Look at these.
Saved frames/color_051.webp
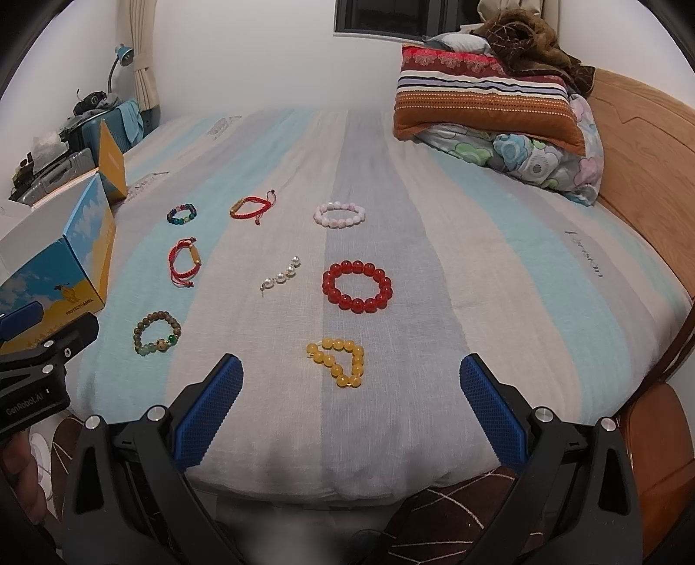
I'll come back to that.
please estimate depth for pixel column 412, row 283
around 303 mm
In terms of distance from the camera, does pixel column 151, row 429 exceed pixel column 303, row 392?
no
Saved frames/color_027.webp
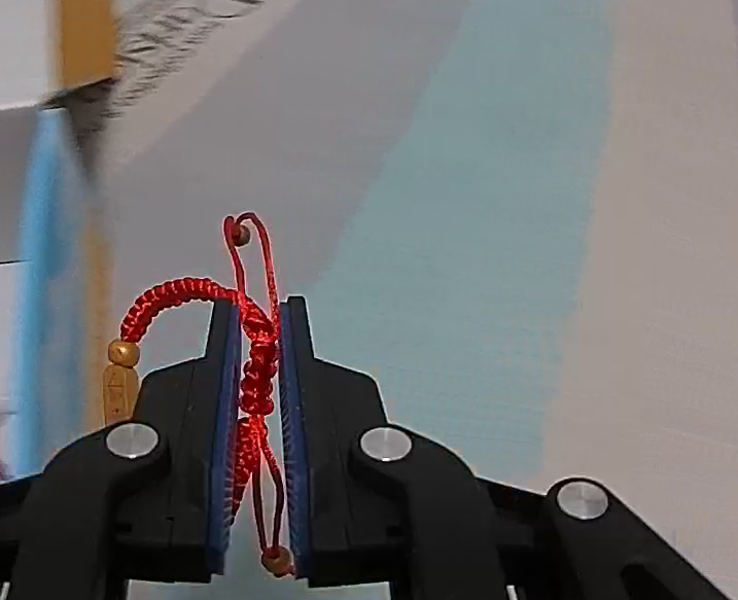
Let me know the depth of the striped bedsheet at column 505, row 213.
around 405 mm
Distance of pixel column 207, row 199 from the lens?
around 388 mm
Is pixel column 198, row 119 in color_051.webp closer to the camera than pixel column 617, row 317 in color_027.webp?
no
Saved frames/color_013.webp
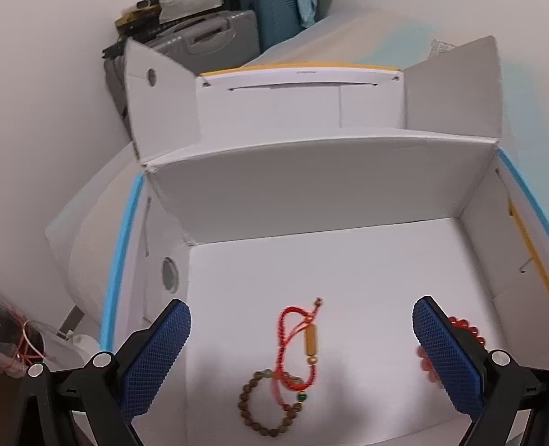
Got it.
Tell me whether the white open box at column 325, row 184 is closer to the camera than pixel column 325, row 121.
yes
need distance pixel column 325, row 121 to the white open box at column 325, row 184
around 215 mm
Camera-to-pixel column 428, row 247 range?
around 272 mm
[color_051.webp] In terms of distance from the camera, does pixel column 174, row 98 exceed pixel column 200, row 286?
yes
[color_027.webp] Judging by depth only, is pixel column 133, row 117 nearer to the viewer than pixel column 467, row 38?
yes
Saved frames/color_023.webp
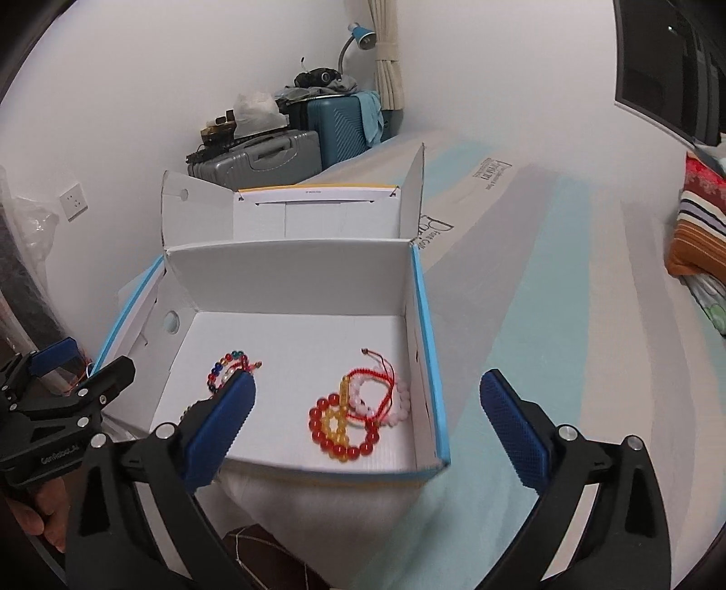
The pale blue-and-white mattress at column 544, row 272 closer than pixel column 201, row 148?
yes
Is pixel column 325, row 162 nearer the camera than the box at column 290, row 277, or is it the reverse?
the box at column 290, row 277
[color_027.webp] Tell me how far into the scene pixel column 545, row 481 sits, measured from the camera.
around 305 mm
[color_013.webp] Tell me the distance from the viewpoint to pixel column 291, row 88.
around 396 mm
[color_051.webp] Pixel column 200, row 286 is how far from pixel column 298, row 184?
around 291 mm
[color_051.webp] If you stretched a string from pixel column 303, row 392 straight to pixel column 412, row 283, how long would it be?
around 171 mm
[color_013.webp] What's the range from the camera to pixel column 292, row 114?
around 410 mm
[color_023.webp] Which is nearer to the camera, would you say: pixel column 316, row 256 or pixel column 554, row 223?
pixel column 316, row 256
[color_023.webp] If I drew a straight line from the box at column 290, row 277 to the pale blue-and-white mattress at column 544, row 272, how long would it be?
around 460 mm
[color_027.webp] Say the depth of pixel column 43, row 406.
around 204 mm
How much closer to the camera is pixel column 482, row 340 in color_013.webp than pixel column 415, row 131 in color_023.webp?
940 mm
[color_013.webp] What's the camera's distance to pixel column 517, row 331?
around 178 mm
